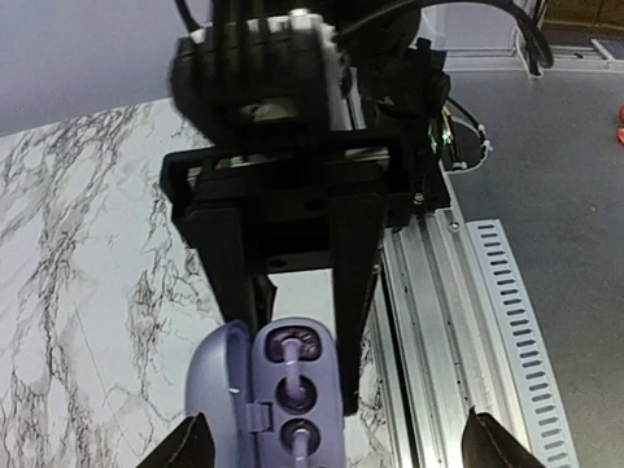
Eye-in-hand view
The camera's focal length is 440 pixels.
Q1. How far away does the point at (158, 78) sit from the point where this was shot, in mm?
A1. 629 mm.

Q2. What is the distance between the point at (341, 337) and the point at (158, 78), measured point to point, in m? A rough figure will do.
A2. 0.61 m.

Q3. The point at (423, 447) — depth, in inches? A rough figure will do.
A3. 12 in.

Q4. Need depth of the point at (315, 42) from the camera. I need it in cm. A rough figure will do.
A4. 9 cm.

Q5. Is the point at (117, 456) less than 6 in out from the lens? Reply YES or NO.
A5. NO.

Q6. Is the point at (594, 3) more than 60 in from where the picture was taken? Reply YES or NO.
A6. YES.

